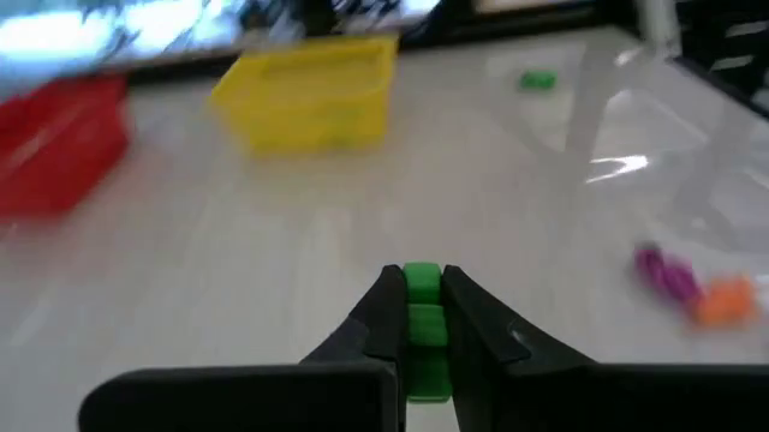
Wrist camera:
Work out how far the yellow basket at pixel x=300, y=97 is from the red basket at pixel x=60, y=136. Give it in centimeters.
18.8 cm

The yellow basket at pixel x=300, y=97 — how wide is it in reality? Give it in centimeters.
13.8 cm

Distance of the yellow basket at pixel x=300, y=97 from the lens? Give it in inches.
12.2 in

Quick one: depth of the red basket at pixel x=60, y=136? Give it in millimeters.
300 mm

